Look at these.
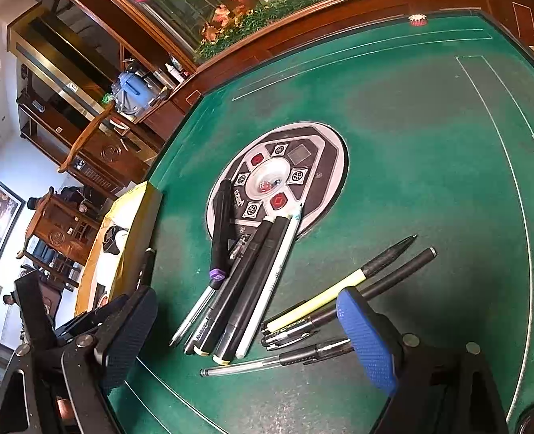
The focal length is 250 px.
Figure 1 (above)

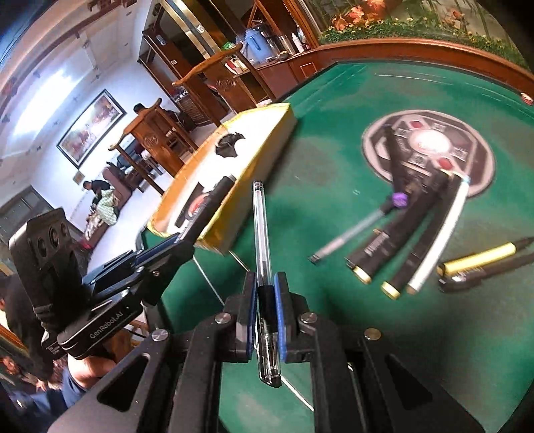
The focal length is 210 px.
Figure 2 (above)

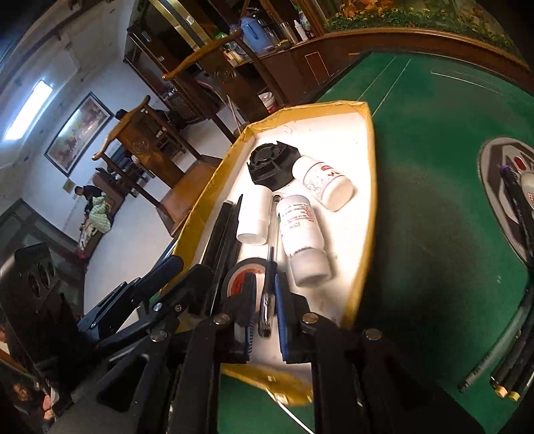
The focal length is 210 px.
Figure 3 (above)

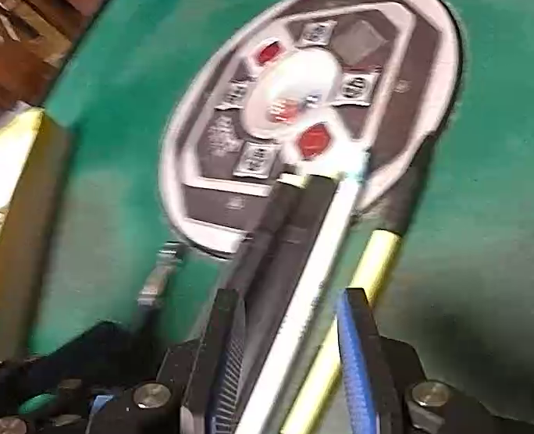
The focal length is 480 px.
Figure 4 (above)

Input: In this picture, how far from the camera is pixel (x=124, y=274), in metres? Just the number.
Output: 0.275
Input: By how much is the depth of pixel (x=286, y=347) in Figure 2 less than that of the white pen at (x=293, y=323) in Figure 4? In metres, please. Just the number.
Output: 0.118
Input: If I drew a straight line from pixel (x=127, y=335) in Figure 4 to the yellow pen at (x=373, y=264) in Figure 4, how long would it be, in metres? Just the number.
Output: 0.129
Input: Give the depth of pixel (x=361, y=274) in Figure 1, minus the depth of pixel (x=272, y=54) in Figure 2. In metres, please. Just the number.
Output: -1.091
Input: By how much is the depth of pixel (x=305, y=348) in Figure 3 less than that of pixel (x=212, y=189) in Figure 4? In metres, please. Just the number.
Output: 0.193
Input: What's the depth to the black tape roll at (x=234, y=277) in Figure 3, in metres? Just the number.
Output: 0.188
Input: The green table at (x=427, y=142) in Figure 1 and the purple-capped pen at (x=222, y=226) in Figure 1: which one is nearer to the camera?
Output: green table
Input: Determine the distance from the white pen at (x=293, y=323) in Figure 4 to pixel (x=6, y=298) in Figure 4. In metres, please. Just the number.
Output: 0.234
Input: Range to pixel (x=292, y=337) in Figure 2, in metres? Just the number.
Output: 0.070
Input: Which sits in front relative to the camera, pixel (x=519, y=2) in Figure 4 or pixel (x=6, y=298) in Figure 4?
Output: pixel (x=519, y=2) in Figure 4
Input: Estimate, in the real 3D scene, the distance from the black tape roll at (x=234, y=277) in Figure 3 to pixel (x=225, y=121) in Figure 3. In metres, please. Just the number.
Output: 3.041
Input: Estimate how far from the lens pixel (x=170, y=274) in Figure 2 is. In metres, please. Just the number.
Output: 0.158
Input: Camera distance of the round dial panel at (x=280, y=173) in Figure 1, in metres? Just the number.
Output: 0.285
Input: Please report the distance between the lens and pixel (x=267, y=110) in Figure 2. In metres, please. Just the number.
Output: 0.353
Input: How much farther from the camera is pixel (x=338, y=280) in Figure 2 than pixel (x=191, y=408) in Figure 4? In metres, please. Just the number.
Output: 0.084
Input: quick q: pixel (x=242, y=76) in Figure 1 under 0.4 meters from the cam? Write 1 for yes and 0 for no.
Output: 0
